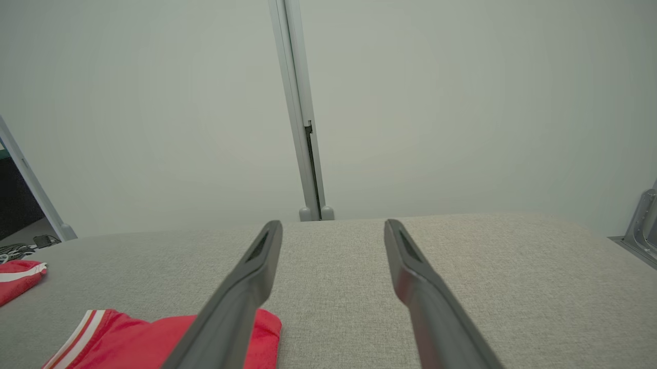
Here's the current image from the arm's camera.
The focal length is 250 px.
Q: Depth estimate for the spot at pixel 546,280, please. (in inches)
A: I'd say 10.5 in.
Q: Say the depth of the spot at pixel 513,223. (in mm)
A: Around 373 mm.
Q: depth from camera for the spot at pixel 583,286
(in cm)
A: Approximately 25.4 cm.
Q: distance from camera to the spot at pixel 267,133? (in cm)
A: That's 70.2 cm.
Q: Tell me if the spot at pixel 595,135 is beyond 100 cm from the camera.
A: no
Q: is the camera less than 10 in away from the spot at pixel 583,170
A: no
